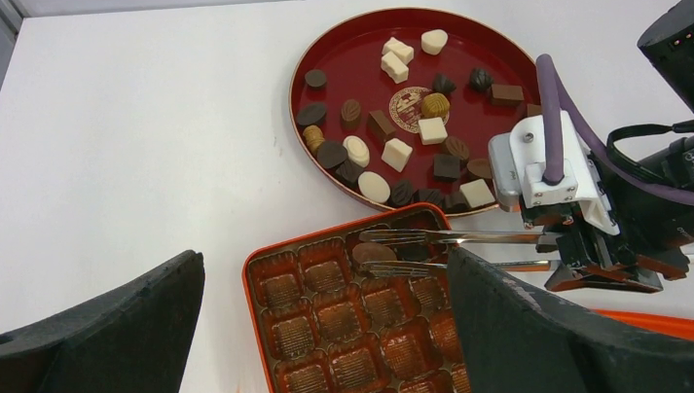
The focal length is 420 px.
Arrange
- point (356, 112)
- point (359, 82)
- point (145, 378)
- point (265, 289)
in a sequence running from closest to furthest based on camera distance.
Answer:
point (145, 378) → point (265, 289) → point (356, 112) → point (359, 82)

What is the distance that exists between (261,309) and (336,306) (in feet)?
0.246

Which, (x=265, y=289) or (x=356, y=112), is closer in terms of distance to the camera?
(x=265, y=289)

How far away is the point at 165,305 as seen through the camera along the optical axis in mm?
110

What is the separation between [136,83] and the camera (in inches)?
19.86

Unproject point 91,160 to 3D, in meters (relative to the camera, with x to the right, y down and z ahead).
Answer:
(-0.282, -0.040, 0.450)

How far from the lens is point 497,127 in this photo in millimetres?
488

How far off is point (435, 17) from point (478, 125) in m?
0.168

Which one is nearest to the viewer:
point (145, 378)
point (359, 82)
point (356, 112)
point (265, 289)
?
point (145, 378)

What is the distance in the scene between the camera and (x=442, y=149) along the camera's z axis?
464 millimetres

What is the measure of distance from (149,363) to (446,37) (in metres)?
0.526

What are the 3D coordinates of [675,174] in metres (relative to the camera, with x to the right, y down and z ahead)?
(0.180, -0.012, 0.236)

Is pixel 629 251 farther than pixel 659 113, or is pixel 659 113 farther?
pixel 659 113

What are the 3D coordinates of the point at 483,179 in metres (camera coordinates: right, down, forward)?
(0.140, -0.017, 0.438)

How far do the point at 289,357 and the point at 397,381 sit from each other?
3.68 inches

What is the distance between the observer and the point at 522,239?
1.119ft

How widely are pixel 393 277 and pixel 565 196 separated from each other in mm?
196

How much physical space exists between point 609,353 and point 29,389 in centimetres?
8.7

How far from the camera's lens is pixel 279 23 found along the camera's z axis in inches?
22.19

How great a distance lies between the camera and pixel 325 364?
13.98 inches

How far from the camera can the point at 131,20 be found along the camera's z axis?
556 mm

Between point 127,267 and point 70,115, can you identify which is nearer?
point 127,267

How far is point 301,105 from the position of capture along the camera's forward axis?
1.601 feet
